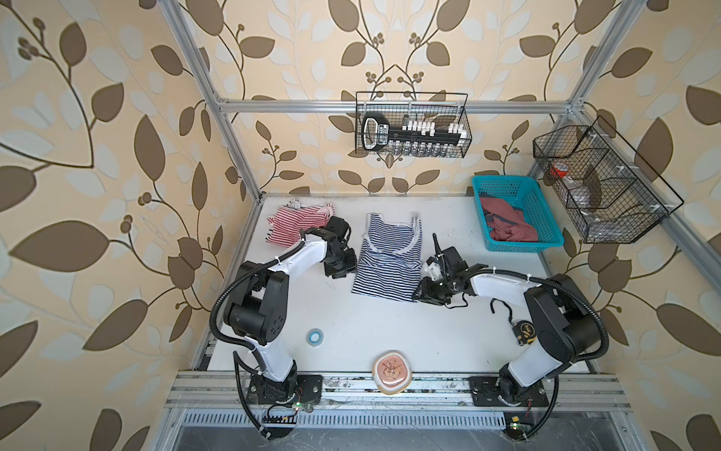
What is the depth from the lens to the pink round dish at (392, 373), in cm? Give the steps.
Actual size ≈ 11.1 cm
Edge pixels: (372, 373), (412, 373)
Apparent size = 412 - 372 = 40 px
Focal length ≈ 280 px
Depth = focal length · actual size / apparent size = 280 · 11.1 / 40 = 77.7 cm
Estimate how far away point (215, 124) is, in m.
0.966
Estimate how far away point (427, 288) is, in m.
0.822
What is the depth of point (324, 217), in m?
1.084
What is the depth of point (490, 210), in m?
1.143
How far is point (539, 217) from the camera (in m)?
1.068
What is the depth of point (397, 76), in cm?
87.1
